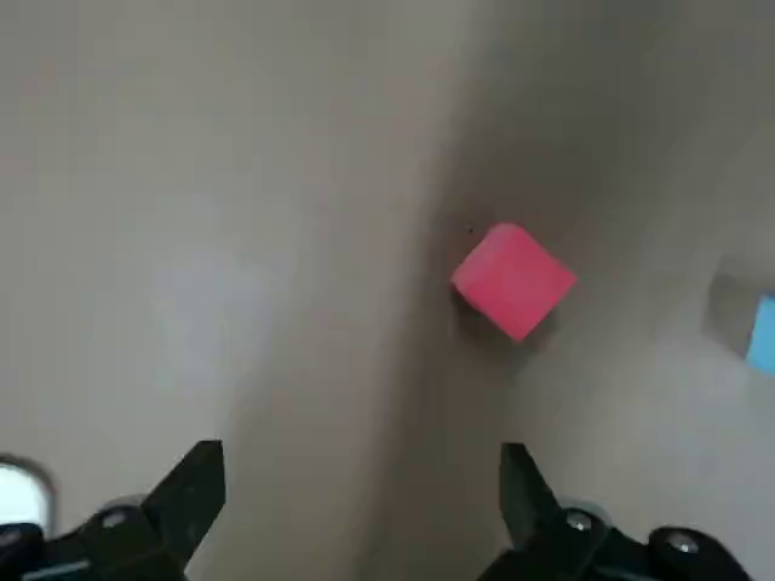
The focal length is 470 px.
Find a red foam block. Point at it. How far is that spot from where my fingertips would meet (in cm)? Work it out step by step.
Where the fingertips would meet: at (364, 449), depth ≈ 15.6 cm
Red foam block: at (510, 279), depth ≈ 33.4 cm
Forward = object depth - fingertip depth = 33.4 - 15.6 = 17.8 cm
Right of the fingertips ≈ 9.4 cm
Down from the fingertips ≈ -6.4 cm
Total distance = √(forward² + right² + down²) = √(17.8² + 9.4² + (-6.4)²) = 21.1 cm
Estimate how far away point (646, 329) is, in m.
0.40
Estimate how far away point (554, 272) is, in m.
0.33
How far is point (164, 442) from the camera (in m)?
0.43
